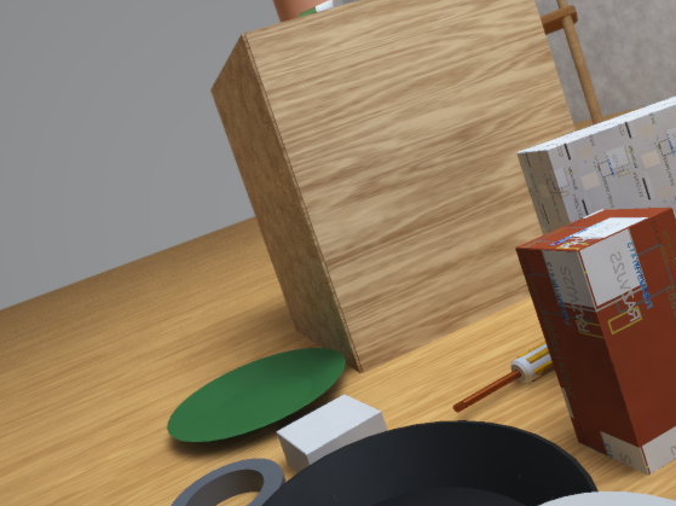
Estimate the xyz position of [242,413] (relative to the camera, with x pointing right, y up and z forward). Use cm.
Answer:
(-12.5, -20.7, 75.3)

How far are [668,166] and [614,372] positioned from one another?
0.216 m

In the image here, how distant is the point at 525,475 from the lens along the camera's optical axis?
17.21 inches

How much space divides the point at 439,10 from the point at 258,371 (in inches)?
22.70

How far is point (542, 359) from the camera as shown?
1.990 feet

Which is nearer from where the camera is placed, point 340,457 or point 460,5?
point 340,457

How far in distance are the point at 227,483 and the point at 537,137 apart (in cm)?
61.5

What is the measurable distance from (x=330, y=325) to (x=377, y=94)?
32.3cm

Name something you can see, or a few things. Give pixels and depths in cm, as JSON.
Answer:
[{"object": "screwdriver", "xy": [521, 372], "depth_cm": 60.2}, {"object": "box", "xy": [628, 335], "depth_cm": 42.2}, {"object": "plate", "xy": [255, 395], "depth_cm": 80.1}]

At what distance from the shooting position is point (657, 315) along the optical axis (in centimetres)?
43.1

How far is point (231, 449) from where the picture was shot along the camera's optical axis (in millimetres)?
671

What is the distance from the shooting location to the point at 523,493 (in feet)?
1.433

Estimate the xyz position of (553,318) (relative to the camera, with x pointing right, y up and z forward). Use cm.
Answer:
(16.0, -4.8, 45.6)

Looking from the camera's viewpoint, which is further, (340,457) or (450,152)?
(450,152)

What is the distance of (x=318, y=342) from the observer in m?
0.929

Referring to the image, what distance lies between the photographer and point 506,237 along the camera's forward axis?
83.1 centimetres

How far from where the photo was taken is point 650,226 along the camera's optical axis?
0.426 meters
